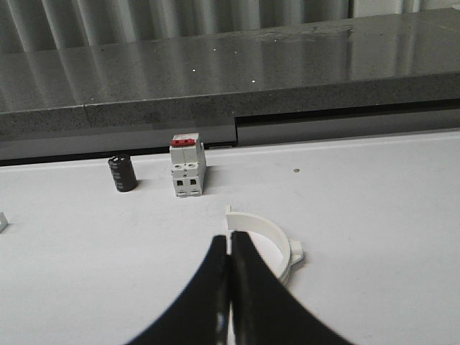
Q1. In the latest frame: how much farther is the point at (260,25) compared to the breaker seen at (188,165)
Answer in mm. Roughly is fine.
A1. Roughly 584 millimetres.

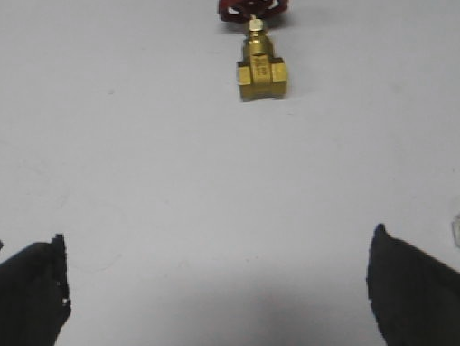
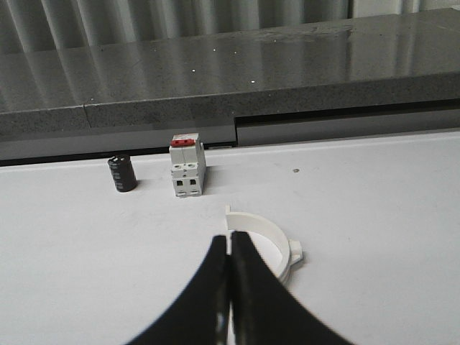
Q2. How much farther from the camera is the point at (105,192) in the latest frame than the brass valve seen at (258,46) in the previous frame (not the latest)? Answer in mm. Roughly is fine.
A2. 187 millimetres.

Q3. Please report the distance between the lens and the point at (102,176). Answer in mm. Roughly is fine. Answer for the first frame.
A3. Roughly 549 millimetres.

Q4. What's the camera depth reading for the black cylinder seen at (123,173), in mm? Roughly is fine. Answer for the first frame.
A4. Roughly 488 millimetres.

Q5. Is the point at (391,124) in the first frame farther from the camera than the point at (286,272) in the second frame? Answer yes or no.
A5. Yes.

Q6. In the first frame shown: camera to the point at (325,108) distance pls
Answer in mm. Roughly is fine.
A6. Roughly 535 millimetres.

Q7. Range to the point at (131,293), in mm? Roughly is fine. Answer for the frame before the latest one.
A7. Roughly 299 millimetres.

